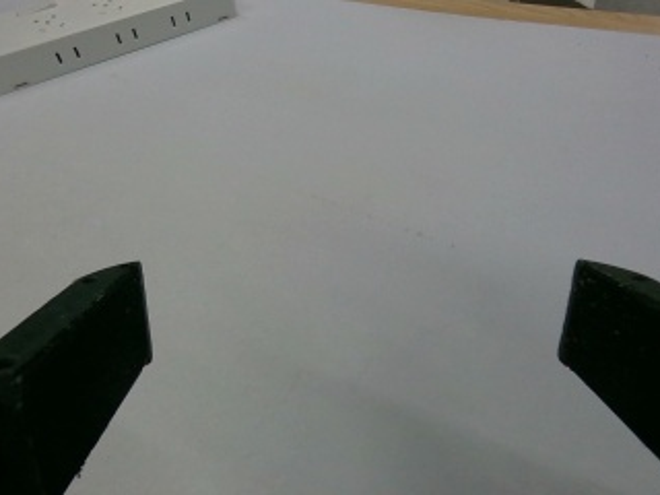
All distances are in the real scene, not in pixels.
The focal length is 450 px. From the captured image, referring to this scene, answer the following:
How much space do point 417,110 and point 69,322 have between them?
0.747 feet

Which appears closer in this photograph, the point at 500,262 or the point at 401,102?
the point at 500,262

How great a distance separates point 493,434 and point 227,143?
189 mm

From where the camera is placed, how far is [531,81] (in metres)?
0.271

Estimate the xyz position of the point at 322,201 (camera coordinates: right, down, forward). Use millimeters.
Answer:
(-3, -22, 208)

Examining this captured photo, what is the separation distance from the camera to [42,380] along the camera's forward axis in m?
0.060

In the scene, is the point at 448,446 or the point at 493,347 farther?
the point at 493,347

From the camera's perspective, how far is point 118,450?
0.444 ft

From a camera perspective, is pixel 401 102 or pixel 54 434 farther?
pixel 401 102

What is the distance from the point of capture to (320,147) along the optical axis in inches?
9.32

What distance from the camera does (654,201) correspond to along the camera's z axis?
0.645 feet

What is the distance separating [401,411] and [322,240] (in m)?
0.079

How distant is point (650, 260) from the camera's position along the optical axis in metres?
0.175

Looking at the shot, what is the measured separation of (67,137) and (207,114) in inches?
3.28

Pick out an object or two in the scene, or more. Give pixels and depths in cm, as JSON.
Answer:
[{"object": "power strip", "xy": [73, 40], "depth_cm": 30.5}]

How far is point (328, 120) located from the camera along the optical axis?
0.832 feet

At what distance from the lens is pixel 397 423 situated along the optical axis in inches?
5.40

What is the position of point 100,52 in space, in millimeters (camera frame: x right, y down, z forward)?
(-168, -143, 320)
